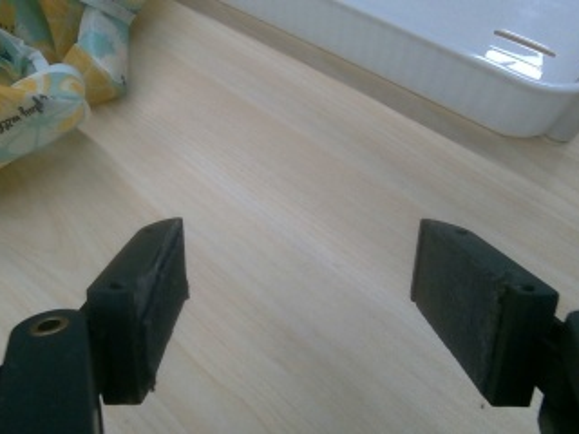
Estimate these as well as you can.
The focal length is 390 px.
(1) Tell me how far into the scene the point at x=185, y=85 sits, measured from the camera.
Solution: About 23.6 centimetres.
(2) Tell me how far into the scene the point at x=440, y=245 sits, measured from the camera.
Solution: About 9.3 centimetres.
(3) Tell me how far into the scene the point at x=256, y=340 sits, measured from the camera.
Solution: About 16.7 centimetres.
(4) Tell me how far into the scene the point at x=218, y=22 sits, measured from the camera.
Solution: About 26.1 centimetres.
(5) Tell me how far into the scene the point at x=569, y=203 sits, measured from the camera.
Solution: About 19.1 centimetres.
(6) Tell me how far into the scene the point at x=440, y=28 sits, measured from the camera.
Solution: About 24.6 centimetres.
(7) Report the point-to-point distance between the point at x=218, y=22 and the point at x=440, y=245.
Solution: About 23.2 centimetres.
